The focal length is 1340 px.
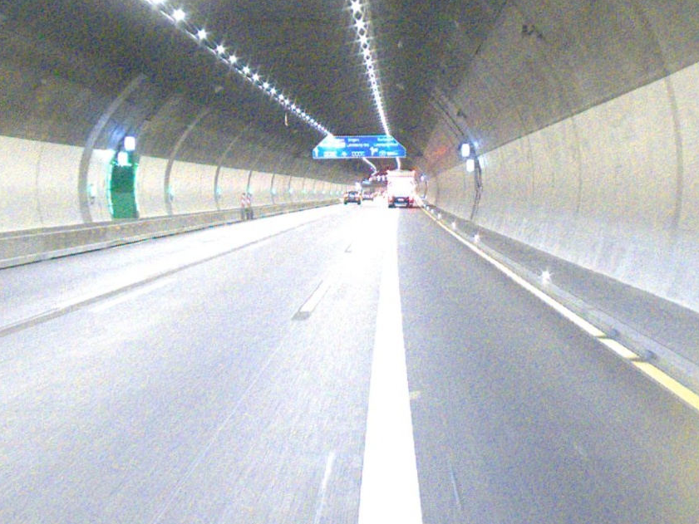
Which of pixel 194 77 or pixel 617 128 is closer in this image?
pixel 617 128

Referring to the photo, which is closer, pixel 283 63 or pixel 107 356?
pixel 107 356

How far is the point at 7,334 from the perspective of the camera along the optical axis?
14190mm

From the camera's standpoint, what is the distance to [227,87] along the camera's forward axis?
72574 millimetres

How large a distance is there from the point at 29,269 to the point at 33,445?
706 inches

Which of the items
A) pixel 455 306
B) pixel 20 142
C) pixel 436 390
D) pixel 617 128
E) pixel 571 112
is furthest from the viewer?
pixel 20 142

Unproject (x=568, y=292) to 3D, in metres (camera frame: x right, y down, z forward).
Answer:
(3.26, 0.44, 19.80)

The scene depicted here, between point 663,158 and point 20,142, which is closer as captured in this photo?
point 663,158

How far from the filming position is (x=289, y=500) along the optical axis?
6.82 m

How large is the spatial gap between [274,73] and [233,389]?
219 ft

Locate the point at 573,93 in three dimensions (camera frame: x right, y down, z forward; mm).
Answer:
(4607, -3317, 27346)

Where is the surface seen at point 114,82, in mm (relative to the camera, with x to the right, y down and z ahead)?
(-9060, -6630, 52116)

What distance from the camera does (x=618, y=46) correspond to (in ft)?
69.8

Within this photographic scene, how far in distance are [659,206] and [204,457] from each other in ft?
44.9

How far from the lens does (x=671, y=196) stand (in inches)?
764

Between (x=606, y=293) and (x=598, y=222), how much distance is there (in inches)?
260

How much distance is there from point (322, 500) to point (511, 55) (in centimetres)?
2718

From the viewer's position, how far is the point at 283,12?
171ft

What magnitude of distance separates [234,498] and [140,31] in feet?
141

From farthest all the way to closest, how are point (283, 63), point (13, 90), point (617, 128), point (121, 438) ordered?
point (283, 63) > point (13, 90) > point (617, 128) > point (121, 438)

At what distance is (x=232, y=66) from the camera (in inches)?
2548

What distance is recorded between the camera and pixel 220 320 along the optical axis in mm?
15897

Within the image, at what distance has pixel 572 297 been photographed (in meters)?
19.0
